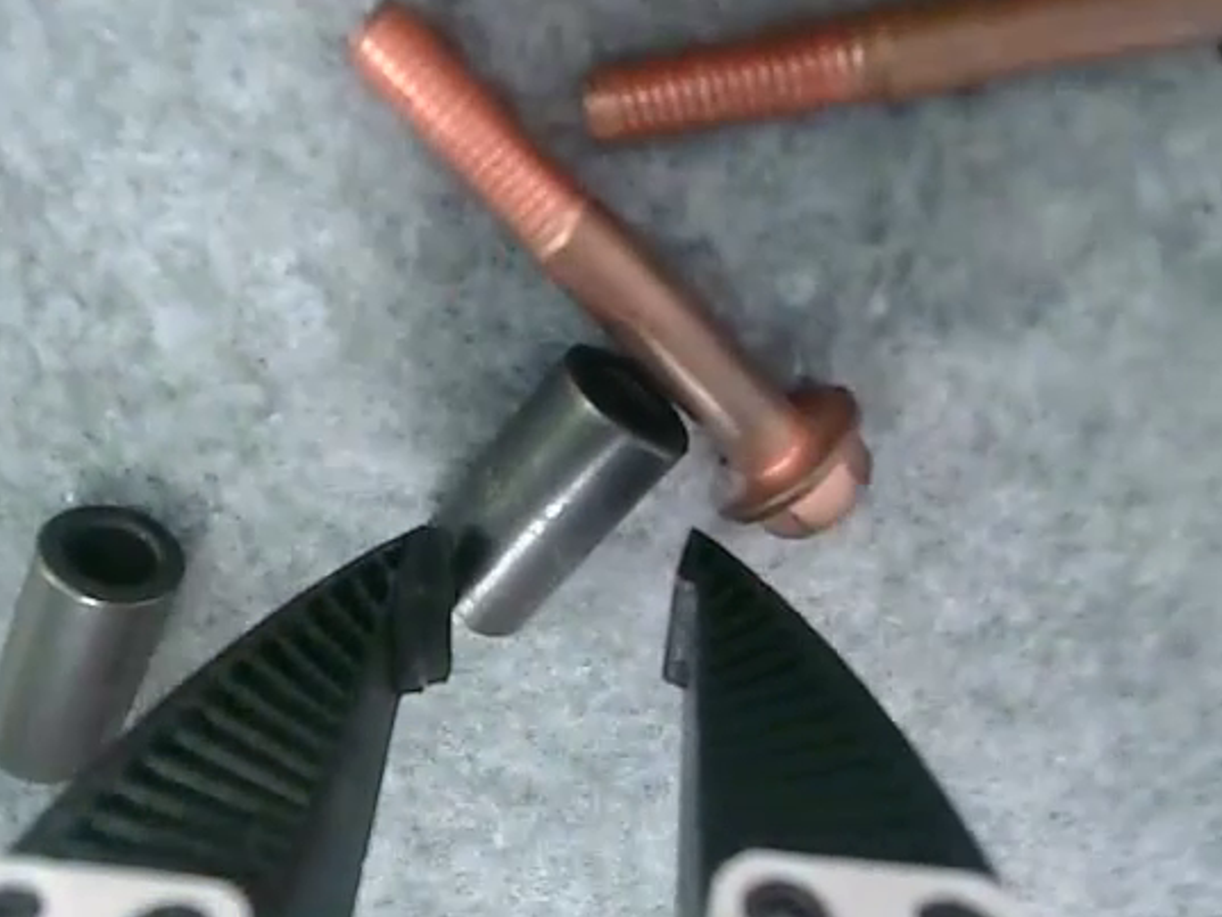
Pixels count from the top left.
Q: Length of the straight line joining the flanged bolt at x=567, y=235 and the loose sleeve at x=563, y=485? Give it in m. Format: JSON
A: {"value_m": 0.027}
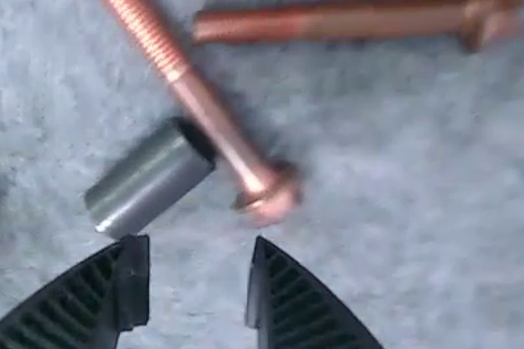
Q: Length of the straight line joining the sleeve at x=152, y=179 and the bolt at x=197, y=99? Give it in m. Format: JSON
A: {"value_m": 0.024}
